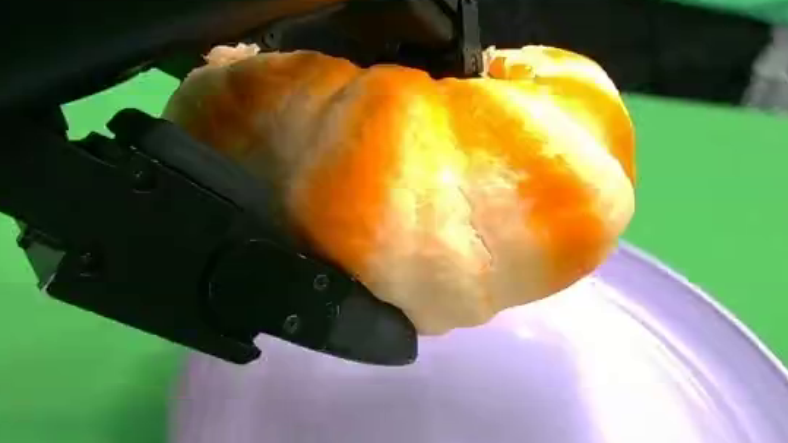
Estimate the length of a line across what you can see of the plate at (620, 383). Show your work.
Physical size ≈ 20.3 cm
Edge pixels: (186, 368), (782, 368)
Size in the image = 782 − 186 = 596 px
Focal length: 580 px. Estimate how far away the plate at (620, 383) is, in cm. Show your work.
Distance from the camera = focal length × physical size / size in the image = 580 × 20.3 / 596 = 19.8 cm
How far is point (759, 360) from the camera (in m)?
0.21
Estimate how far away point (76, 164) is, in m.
0.08
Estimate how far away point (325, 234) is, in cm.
10.4
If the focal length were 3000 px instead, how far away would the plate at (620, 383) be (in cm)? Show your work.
Distance from the camera = focal length × physical size / size in the image = 3000 × 20.3 / 596 = 102.2 cm
